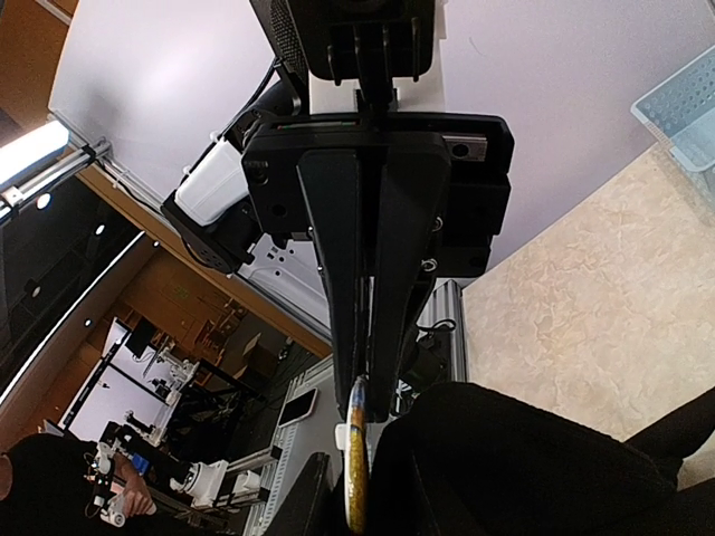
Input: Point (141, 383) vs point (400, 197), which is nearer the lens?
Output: point (400, 197)
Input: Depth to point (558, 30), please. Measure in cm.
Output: 42.9
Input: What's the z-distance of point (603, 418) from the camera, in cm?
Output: 31.0
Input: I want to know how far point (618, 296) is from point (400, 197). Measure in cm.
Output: 41.0
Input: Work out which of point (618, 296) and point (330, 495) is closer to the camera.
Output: point (330, 495)
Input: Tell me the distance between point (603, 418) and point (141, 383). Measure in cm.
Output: 358.9
